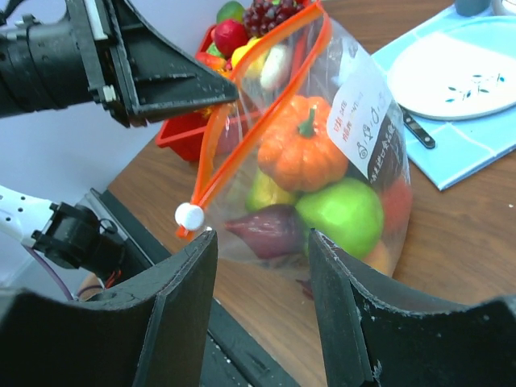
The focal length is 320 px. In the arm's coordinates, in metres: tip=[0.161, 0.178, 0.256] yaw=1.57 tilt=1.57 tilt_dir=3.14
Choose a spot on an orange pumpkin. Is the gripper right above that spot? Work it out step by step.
Orange pumpkin: at (298, 155)
Spot straight below the gripper: (374, 355)
Gap right in the image ≈ 0.009 m, ignoring height (the point only appears left of the landing spot because of the viewpoint)
Gap up in the image ≈ 0.092 m
Image right, in the arm's axes = (cos(yaw), sin(yaw)) = (cos(1.57), sin(1.57)) = (0.001, 1.000)
Image up, in the arm's axes = (-sin(yaw), cos(yaw)) = (-1.000, 0.001)
Move = gap right · image right + gap up · image up = 0.009 · (0.001, 1.000) + 0.092 · (-1.000, 0.001) = (-0.092, 0.009) m
Target = tip + move = (0.161, 0.178) + (-0.092, 0.009) = (0.069, 0.187) m
Distance to move = √((-0.092)² + 0.009²) = 0.092 m
Lined up (within 0.02 m)? 0.092 ≥ 0.02, so no
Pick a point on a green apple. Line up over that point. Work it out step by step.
Green apple: at (344, 210)
Spot straight below the gripper: (374, 355)
Gap right in the image ≈ 0.026 m, ignoring height (the point only appears left of the landing spot because of the viewpoint)
Gap up in the image ≈ 0.069 m
Image right, in the arm's axes = (cos(yaw), sin(yaw)) = (cos(1.57), sin(1.57)) = (0.001, 1.000)
Image up, in the arm's axes = (-sin(yaw), cos(yaw)) = (-1.000, 0.001)
Move = gap right · image right + gap up · image up = 0.026 · (0.001, 1.000) + 0.069 · (-1.000, 0.001) = (-0.069, 0.026) m
Target = tip + move = (0.161, 0.178) + (-0.069, 0.026) = (0.092, 0.204) m
Distance to move = √((-0.069)² + 0.026²) = 0.074 m
Lined up to begin with (within 0.02 m)? 0.074 ≥ 0.02, so no
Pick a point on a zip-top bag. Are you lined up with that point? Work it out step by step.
Zip-top bag: at (319, 163)
Spot straight below the gripper: (374, 355)
Gap right in the image ≈ 0.021 m, ignoring height (the point only appears left of the landing spot because of the viewpoint)
Gap up in the image ≈ 0.090 m
Image right, in the arm's axes = (cos(yaw), sin(yaw)) = (cos(1.57), sin(1.57)) = (0.001, 1.000)
Image up, in the arm's axes = (-sin(yaw), cos(yaw)) = (-1.000, 0.001)
Move = gap right · image right + gap up · image up = 0.021 · (0.001, 1.000) + 0.090 · (-1.000, 0.001) = (-0.090, 0.021) m
Target = tip + move = (0.161, 0.178) + (-0.090, 0.021) = (0.071, 0.199) m
Distance to move = √((-0.090)² + 0.021²) = 0.092 m
Lined up (within 0.02 m)? 0.092 ≥ 0.02, so no
